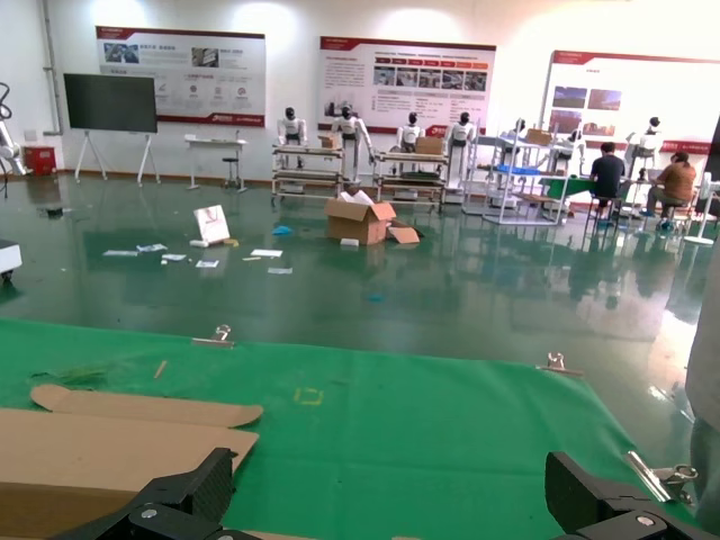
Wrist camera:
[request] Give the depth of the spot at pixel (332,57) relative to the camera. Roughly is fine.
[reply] 7.0 meters
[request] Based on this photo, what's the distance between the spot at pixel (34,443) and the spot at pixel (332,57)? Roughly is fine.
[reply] 7.5 meters
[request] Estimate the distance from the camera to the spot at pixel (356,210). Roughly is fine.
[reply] 4.3 meters
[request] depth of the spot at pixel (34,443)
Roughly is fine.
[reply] 0.5 meters
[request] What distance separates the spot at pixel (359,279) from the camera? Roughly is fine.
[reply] 3.5 meters
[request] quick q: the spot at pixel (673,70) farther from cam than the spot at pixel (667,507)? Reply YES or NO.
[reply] YES
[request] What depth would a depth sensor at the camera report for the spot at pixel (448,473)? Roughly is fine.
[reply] 0.5 meters
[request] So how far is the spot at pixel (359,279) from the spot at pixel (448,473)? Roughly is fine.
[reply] 3.0 meters
